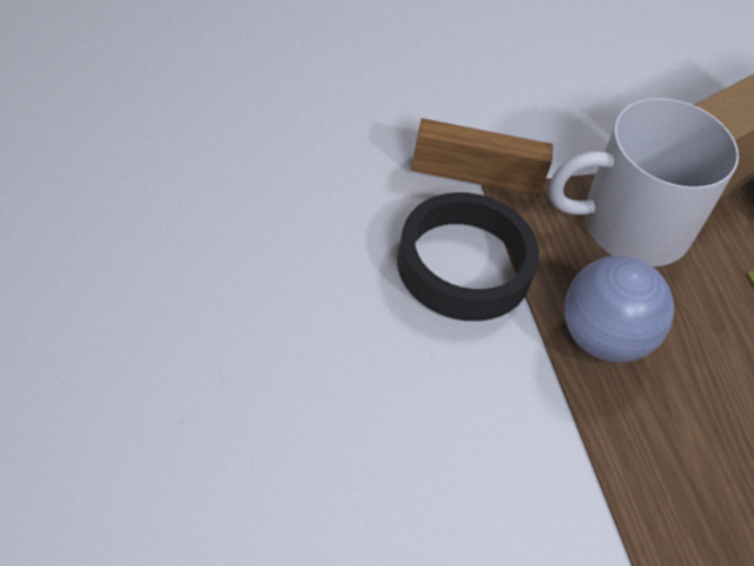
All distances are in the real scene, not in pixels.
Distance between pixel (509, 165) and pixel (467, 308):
12.7 cm
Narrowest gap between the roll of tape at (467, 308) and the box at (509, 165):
3.2 cm
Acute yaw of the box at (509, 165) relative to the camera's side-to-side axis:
9 deg
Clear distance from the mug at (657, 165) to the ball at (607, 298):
3.9 cm
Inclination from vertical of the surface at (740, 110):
90 deg
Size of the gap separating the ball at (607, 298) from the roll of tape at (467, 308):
2.6 cm
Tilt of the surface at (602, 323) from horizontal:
63 deg
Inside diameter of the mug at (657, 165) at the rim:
8.2 cm
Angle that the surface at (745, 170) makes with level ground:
90 deg
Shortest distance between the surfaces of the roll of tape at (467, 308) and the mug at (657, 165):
2.4 cm
